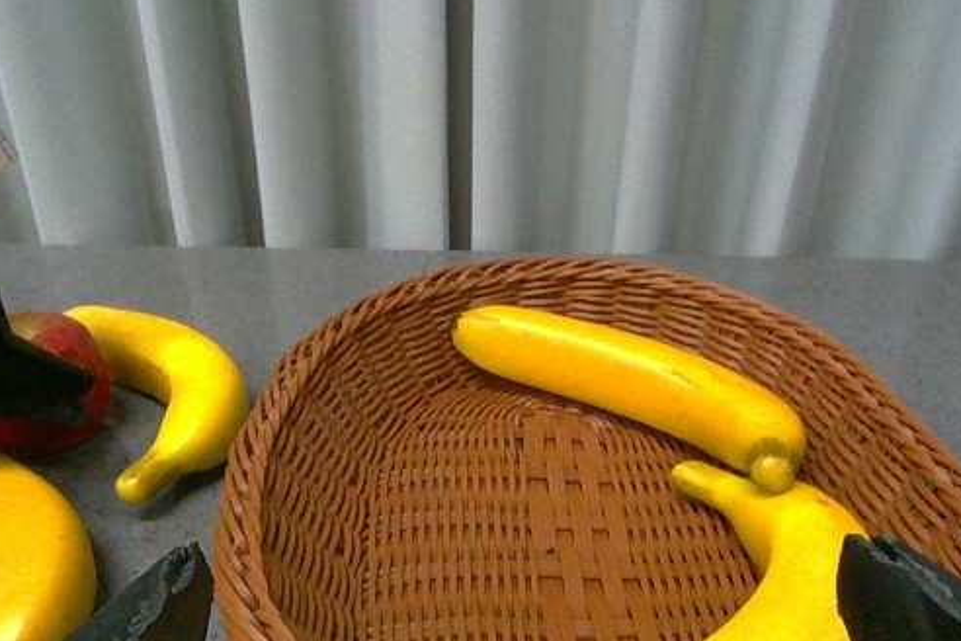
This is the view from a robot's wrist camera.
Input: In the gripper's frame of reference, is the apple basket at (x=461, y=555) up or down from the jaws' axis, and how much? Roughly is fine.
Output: 15 cm down
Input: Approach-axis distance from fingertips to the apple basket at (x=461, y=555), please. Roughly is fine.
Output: 16 cm
